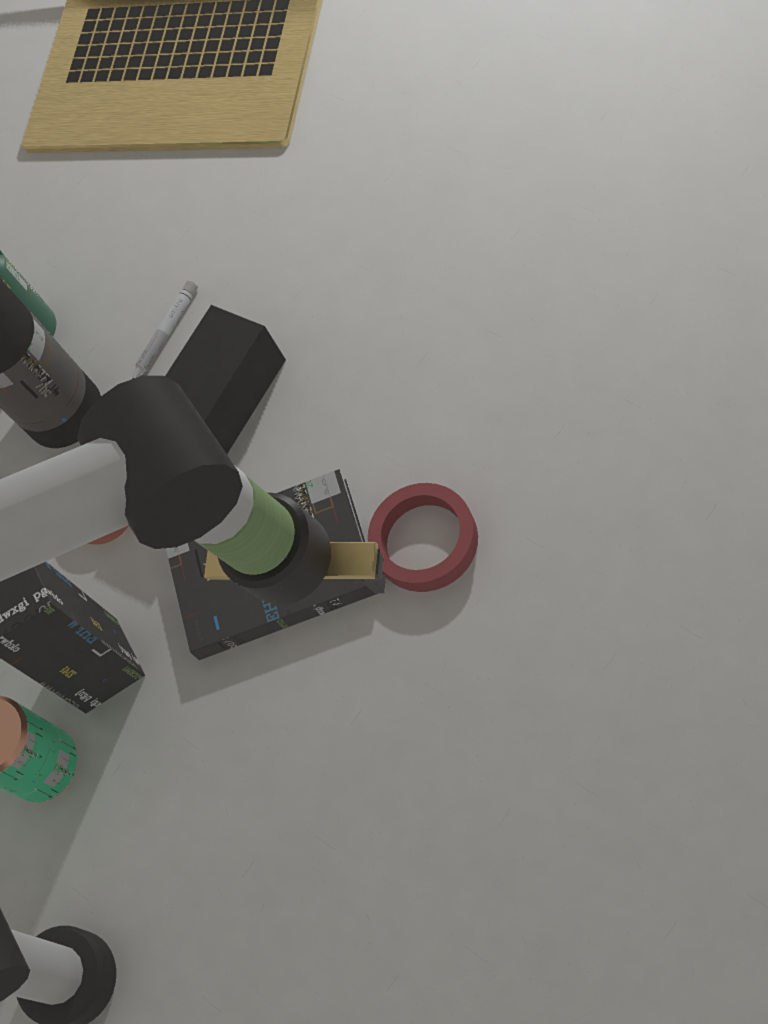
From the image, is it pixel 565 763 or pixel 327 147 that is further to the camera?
pixel 327 147

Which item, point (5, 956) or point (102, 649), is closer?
point (5, 956)

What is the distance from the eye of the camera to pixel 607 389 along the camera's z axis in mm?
1400

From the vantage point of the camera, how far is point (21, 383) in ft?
4.66

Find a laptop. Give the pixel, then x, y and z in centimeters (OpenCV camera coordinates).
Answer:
[173, 75], at (-24.5, -50.7, 169.3)

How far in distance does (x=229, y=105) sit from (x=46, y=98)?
0.24 meters

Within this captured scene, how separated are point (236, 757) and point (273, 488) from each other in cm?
27.3

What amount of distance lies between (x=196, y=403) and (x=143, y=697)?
290 mm

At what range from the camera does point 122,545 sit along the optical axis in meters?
1.47

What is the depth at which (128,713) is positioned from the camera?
1389 mm

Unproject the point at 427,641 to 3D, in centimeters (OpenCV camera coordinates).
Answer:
(4.0, 11.9, 134.2)

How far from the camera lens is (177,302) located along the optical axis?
5.105ft

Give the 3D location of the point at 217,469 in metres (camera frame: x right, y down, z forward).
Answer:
(-0.087, -0.022, 0.763)

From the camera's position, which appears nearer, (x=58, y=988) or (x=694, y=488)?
(x=58, y=988)

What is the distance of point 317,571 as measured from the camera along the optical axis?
36.39 inches

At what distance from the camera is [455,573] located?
1.35 m

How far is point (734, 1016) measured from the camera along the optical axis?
3.766ft

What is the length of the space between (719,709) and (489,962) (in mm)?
289
